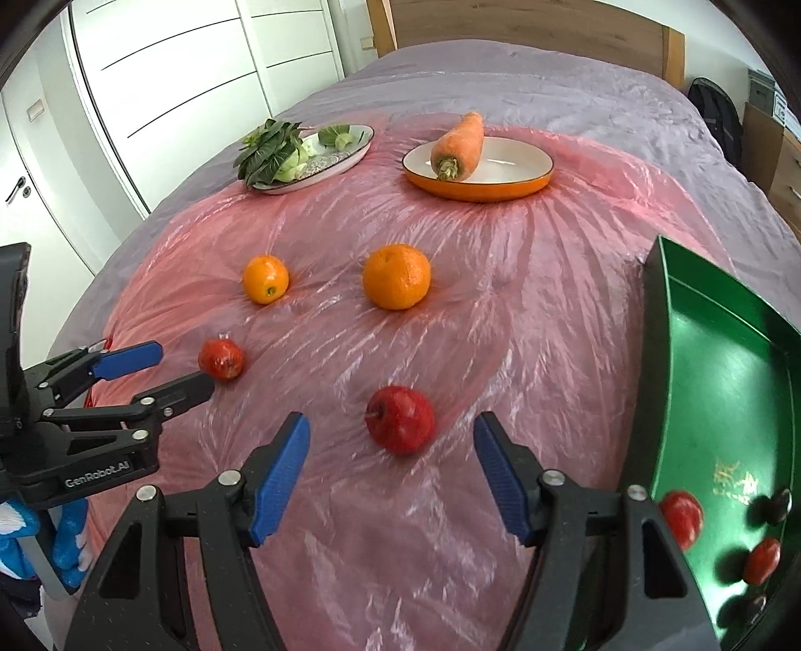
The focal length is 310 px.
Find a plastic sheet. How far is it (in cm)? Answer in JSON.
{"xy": [388, 552], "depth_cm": 11.3}
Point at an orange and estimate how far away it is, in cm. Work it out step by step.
Location: (396, 276)
Opposite edges: (362, 276), (430, 276)
Size in pixels = 430 − 362 = 68 px
Real size ≈ 4.3 cm
Distance from the camera = focal length × real size ÷ size in pixels = 310 × 4.3 ÷ 68 = 19.6 cm
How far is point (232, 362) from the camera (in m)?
0.187
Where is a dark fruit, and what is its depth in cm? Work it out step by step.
Location: (399, 416)
Opposite edges: (365, 420), (434, 420)
Size in pixels = 434 − 365 = 69 px
Real size ≈ 3.3 cm
Distance from the camera = focal length × real size ÷ size in pixels = 310 × 3.3 ÷ 69 = 14.8 cm
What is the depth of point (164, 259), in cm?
28.7
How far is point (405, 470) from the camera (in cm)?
13.7
